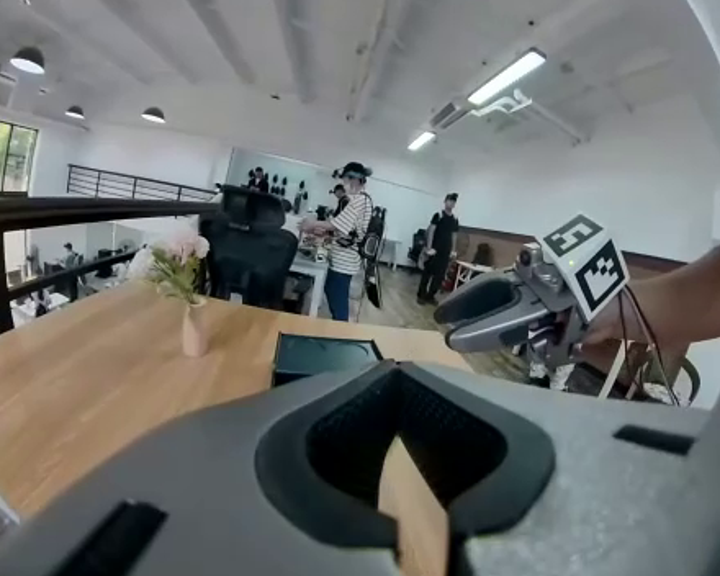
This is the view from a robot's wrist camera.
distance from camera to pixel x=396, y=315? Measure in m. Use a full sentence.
The distance from the camera to pixel x=396, y=315 is 3.213 m.
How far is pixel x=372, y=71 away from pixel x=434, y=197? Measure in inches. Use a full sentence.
The distance separating pixel x=372, y=71 and pixel x=434, y=197 is roughly 141.5 in.
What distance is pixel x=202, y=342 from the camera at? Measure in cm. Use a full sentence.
The camera sees pixel x=202, y=342 at a depth of 54.3 cm.
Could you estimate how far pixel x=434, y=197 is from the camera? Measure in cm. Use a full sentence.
From the lens, pixel x=434, y=197 is about 578.5 cm away.
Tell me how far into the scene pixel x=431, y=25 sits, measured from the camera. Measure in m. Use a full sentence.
The camera is separated from pixel x=431, y=25 by 1.744 m.
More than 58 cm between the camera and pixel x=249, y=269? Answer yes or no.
yes
